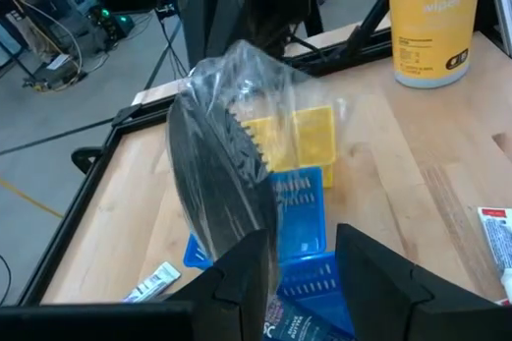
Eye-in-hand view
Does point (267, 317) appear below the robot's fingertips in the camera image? yes
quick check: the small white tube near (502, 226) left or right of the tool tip right
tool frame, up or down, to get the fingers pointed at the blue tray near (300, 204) down
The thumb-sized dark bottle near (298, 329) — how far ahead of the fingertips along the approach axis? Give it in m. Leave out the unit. 0.106
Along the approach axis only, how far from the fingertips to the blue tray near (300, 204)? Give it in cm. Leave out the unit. 27.4
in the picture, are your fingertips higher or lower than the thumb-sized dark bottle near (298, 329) higher
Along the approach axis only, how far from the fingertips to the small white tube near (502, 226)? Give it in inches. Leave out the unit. 6.7
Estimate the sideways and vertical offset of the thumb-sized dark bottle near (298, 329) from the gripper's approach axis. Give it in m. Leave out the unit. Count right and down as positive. 0.012, 0.149
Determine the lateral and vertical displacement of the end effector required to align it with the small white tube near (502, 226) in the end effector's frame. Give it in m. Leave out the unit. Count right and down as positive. 0.210, 0.088
